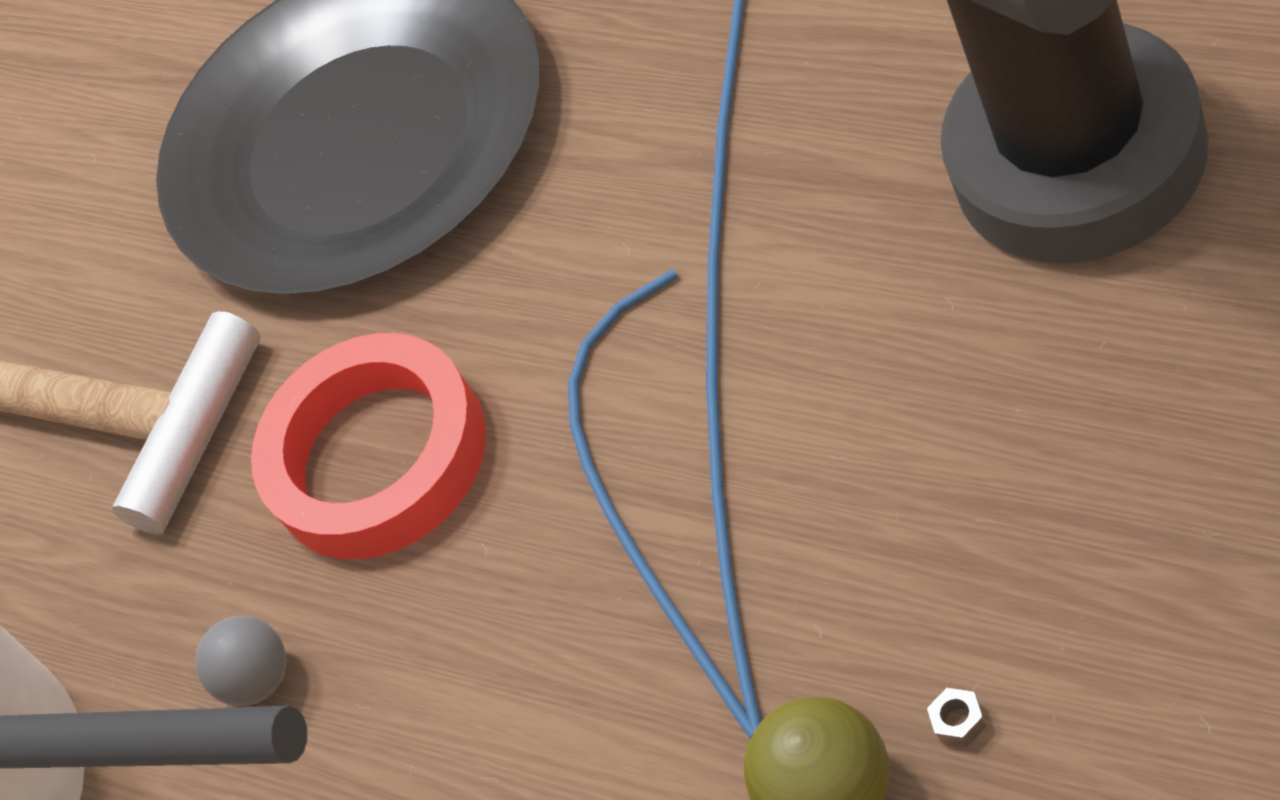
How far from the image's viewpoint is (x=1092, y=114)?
3.389ft

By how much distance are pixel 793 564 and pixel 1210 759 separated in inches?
7.79

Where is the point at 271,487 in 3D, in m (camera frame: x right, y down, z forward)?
(-0.169, 0.040, 1.130)

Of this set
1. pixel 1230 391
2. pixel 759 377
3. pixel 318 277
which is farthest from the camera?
pixel 318 277

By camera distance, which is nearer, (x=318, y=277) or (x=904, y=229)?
(x=904, y=229)

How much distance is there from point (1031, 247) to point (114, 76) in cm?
55.0

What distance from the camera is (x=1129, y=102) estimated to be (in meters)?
1.047

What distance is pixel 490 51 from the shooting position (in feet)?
4.102

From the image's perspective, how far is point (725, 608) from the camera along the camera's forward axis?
1.044 meters

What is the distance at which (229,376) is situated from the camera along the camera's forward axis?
118.5cm

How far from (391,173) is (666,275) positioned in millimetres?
176

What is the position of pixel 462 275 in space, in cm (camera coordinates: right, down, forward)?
(-8.6, -6.0, 119.2)

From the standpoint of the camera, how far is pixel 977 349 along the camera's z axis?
1072 mm

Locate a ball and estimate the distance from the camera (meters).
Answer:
(816, 754), 0.932 meters

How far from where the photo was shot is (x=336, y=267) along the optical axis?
3.943ft

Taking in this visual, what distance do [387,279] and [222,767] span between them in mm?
260

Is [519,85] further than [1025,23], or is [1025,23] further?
[519,85]

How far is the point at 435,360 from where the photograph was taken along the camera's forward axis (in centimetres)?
113.8
